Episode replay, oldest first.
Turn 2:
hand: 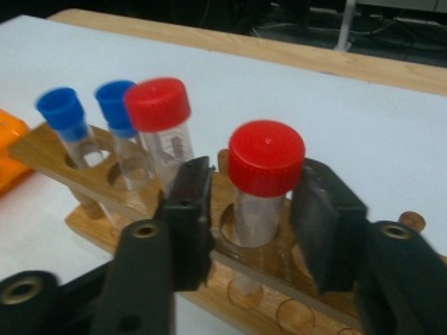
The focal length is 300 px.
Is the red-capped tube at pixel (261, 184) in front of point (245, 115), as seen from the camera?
yes
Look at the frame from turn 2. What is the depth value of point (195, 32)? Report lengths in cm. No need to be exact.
roughly 49 centimeters
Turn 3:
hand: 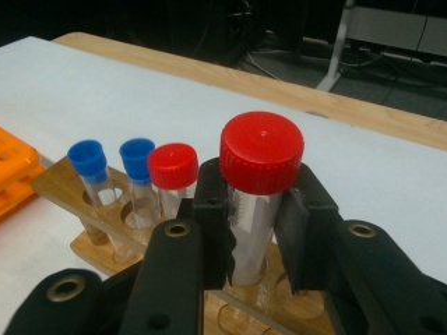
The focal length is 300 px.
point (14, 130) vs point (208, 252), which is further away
point (14, 130)
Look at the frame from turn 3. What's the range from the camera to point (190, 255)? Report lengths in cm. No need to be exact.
roughly 6 centimeters
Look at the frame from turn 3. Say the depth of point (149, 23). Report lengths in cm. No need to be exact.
roughly 154 centimeters
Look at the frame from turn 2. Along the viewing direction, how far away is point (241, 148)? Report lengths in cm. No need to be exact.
roughly 8 centimeters
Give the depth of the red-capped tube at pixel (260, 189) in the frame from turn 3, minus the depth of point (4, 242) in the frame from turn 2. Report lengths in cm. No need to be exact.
-14 centimeters
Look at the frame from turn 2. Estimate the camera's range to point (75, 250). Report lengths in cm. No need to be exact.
roughly 21 centimeters
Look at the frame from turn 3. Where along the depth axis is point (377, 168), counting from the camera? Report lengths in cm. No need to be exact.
roughly 31 centimeters
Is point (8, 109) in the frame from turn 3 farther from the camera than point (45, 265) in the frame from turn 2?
yes
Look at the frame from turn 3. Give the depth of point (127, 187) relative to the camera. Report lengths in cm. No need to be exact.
roughly 18 centimeters
